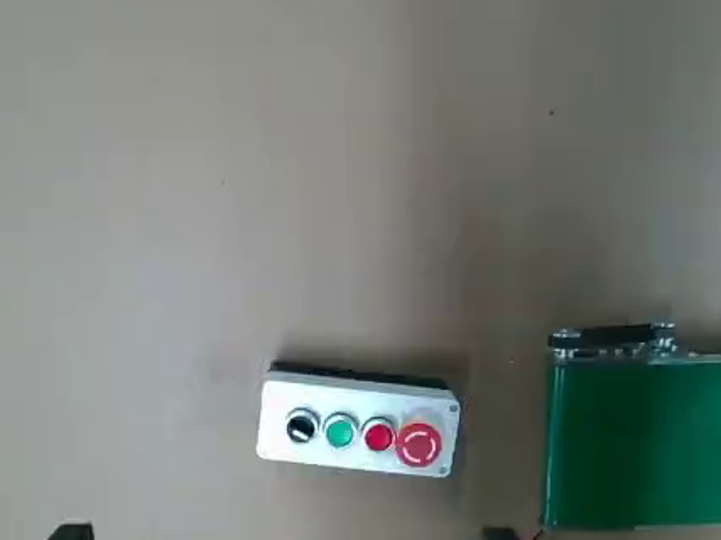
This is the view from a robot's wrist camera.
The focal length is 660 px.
Question: Held at the same distance in front of a wrist camera, which would block less of the view, the red button at 419,442 or the control box at 382,424?
Answer: the red button

Question: If a gripper carried one of them right in front of its camera, which would leave less of the scene visible, the control box at 382,424 or the red button at 419,442?
Answer: the control box

